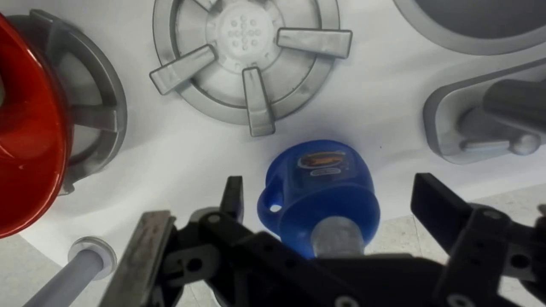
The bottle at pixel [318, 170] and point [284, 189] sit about 2.2 cm from each other.
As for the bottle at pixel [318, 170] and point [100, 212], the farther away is point [100, 212].
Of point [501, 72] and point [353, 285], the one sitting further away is point [501, 72].
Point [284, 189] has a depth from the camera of 18.3 cm.
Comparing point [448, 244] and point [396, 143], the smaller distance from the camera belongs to point [448, 244].
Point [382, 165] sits 24.3 cm from the camera.
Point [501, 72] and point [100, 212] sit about 33.1 cm from each other.
